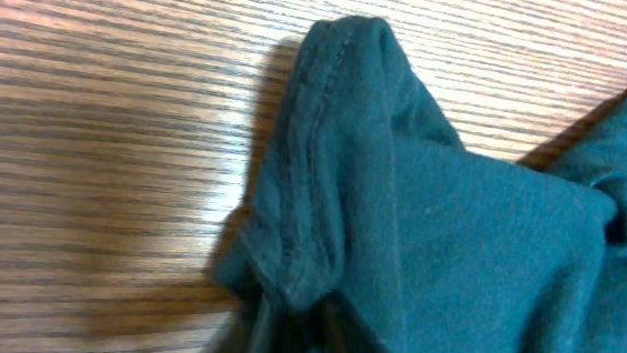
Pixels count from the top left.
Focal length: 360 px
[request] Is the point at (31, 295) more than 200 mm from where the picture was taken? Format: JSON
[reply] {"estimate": false}
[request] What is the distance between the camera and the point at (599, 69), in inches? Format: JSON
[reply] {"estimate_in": 5.8}
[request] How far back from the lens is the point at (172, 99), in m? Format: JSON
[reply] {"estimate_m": 0.098}
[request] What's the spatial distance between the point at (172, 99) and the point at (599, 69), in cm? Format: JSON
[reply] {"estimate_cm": 16.2}
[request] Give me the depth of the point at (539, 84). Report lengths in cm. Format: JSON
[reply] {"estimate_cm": 13.8}
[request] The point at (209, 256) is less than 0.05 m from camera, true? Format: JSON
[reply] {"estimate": false}
